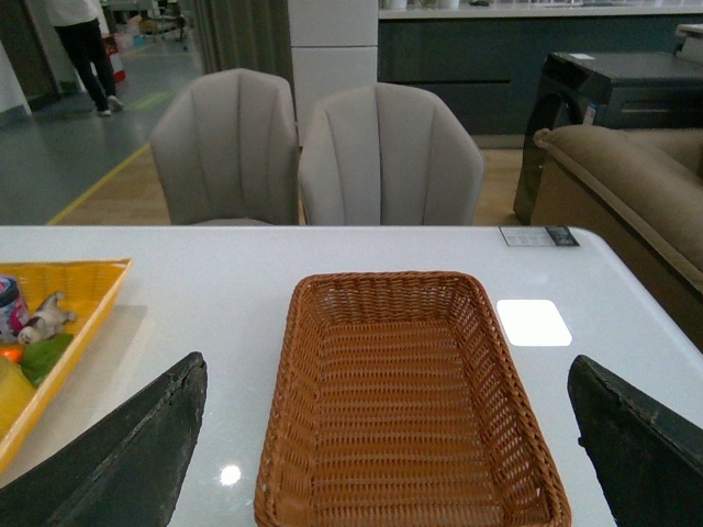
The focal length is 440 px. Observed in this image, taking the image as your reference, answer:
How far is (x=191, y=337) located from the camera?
23.41 inches

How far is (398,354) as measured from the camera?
1.793 feet

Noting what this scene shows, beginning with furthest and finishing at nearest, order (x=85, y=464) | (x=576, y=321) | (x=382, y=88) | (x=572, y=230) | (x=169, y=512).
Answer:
(x=382, y=88)
(x=572, y=230)
(x=576, y=321)
(x=169, y=512)
(x=85, y=464)

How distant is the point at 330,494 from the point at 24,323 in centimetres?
46.9

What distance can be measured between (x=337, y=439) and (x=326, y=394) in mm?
60

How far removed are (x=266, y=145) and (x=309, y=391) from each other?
1013mm

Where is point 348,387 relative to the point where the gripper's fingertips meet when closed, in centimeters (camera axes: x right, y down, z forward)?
(-1.1, 11.4, 40.3)

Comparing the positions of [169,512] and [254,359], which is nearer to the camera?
[169,512]

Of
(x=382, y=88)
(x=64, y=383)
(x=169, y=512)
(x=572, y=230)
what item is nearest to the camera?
(x=169, y=512)

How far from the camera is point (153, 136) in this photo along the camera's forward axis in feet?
4.304

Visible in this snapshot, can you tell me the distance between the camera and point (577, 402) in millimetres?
96

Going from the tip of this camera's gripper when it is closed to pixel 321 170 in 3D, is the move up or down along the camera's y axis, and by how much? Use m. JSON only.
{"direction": "up", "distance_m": 0.261}

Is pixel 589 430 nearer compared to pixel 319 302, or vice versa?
pixel 589 430

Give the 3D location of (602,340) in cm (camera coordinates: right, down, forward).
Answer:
(34.3, 9.9, 59.3)

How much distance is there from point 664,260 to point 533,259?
538mm

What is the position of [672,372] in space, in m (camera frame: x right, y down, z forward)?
(0.408, 0.133, 0.550)

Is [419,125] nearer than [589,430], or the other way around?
[589,430]

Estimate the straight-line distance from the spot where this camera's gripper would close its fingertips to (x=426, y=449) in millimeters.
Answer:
378

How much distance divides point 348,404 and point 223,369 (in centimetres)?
17.0

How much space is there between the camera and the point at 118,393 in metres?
0.515

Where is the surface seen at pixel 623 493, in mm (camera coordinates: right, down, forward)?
(52, 43, 82)

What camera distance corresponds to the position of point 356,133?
3.615 feet

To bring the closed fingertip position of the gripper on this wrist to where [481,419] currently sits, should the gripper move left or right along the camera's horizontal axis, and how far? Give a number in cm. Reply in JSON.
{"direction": "right", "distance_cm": 12.9}

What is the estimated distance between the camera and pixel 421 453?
1.418 ft

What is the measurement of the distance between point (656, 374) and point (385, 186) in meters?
0.771

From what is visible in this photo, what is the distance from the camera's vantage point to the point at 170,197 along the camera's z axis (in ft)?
4.611

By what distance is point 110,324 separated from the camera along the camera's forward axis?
2.008 feet
